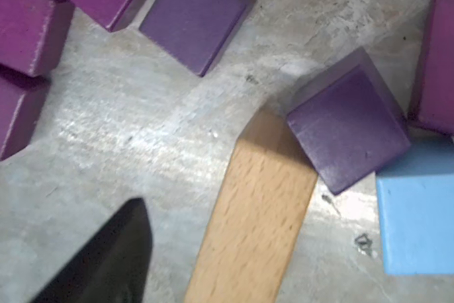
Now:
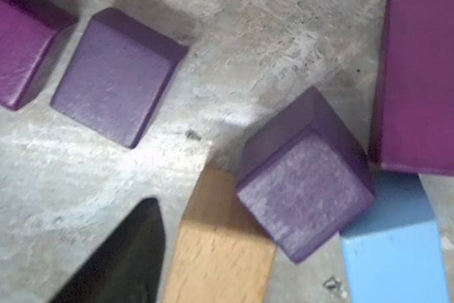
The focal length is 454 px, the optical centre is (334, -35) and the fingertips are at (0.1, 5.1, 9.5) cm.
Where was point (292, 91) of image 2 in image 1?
[342, 50]
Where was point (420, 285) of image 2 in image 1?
[448, 235]
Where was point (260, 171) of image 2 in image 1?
[308, 107]
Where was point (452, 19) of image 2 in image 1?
out of view
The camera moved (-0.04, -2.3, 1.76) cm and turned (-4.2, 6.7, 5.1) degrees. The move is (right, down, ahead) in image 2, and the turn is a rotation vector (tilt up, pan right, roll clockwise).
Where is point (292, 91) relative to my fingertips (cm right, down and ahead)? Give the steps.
Match in image 1: (342, 50)
Lens distortion: small
With the camera's turn undone = (342, 50) rotated by (4.2, -6.7, -5.1) degrees = (295, 18)
Shift in y = 18 - 91 = -73 px
Pixels from centre = 18 - (-35) = 53 px
Depth = (focal length * move down - pixels from centre * move ahead) / shift = (454 * (-2.3) - 53 * 1.76) / (-73) = (-1044.2 - 93.28) / (-73) = -1137.48 / (-73) = 15.6 cm
Right of the camera: about -1.4 cm
Down from the camera: about 4.0 cm
From the fingertips = (right, down, depth) - fingertips = (-1.4, 4.0, 15.6) - (0.1, 5.1, 9.5) = (-1.5, -1.1, 6.1) cm
Between the fingers? no
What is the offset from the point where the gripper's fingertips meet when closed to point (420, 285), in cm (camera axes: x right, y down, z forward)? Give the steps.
Match in image 1: (448, 235)
Lens distortion: small
With the camera's turn undone = (448, 235) rotated by (4.2, -6.7, -5.1) degrees = (410, 178)
Shift in y = 178 - 285 = -107 px
Pixels from centre = 178 - (-35) = 213 px
Depth = (focal length * move down - pixels from centre * move ahead) / shift = (454 * (-2.3) - 213 * 1.76) / (-107) = (-1044.2 - 374.88) / (-107) = -1419.08 / (-107) = 13.3 cm
Right of the camera: about 2.5 cm
Down from the camera: about 8.8 cm
From the fingertips = (right, down, depth) - fingertips = (2.5, 8.8, 13.3) - (0.1, 5.1, 9.5) = (2.4, 3.7, 3.8) cm
Between the fingers? no
